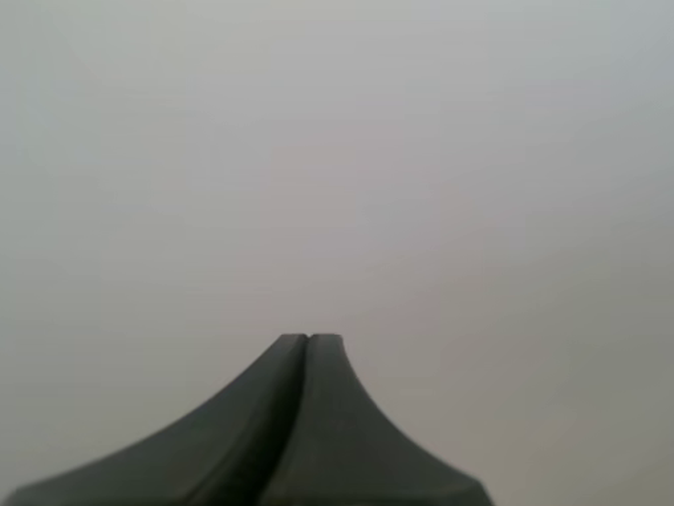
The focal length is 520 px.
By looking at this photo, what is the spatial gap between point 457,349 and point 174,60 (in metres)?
0.314

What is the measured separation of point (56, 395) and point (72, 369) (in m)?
0.028

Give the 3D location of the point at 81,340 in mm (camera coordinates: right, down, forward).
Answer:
(-209, 71, 436)

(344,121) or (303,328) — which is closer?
(344,121)

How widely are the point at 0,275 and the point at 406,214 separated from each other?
1.070 feet

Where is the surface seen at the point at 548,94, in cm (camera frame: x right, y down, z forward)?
(15.7, -11.7, 36.9)

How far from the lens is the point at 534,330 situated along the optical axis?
1.374 feet

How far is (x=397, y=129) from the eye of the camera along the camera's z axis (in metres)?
0.381

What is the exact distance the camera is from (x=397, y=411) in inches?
17.44

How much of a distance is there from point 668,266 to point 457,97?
22.0 centimetres

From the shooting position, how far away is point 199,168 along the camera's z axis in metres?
0.395

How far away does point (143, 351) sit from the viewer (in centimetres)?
43.6

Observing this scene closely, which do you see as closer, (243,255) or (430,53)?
(430,53)

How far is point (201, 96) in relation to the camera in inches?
14.98

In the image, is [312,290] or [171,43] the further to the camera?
[312,290]

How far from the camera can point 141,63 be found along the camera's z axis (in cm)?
37.6

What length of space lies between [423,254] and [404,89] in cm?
12.7

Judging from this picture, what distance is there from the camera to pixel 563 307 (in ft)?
1.354

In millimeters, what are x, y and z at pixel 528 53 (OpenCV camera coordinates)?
(140, -145, 362)

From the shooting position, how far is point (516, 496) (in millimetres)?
459
